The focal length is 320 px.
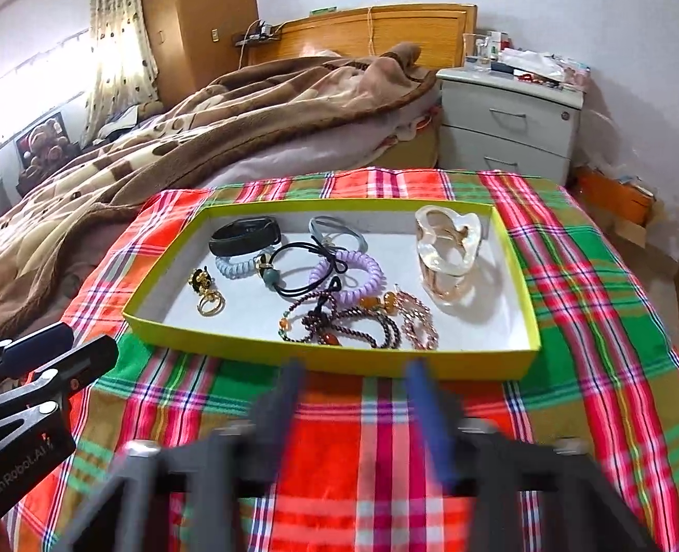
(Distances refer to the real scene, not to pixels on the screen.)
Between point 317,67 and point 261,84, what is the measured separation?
270 mm

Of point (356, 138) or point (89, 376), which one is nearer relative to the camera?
point (89, 376)

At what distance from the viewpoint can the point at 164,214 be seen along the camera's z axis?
1.198 feet

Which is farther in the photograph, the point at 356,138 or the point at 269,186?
the point at 356,138

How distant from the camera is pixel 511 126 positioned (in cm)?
67.7

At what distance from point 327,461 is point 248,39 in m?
2.09

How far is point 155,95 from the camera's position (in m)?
1.91

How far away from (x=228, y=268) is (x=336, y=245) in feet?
0.31

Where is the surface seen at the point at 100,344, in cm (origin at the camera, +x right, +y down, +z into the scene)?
(-11.8, 3.2, 12.2)

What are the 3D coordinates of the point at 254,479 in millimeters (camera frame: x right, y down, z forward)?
(-20, 47, 62)

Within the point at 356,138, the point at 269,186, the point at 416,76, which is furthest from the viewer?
the point at 416,76

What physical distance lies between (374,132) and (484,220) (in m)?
0.52

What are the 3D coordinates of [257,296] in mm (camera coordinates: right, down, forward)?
(-62, 15, 238)

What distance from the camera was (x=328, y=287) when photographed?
0.22 metres

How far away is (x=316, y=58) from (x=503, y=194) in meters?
1.22

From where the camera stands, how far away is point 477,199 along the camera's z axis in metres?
0.31

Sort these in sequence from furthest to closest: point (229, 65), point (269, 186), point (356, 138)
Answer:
point (229, 65) → point (356, 138) → point (269, 186)

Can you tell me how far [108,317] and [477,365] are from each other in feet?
0.99

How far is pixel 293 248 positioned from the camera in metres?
0.28

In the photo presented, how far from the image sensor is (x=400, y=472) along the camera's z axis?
0.14 meters

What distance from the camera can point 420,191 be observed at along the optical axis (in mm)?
326

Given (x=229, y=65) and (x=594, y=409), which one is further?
(x=229, y=65)

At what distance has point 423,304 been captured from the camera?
0.21 m
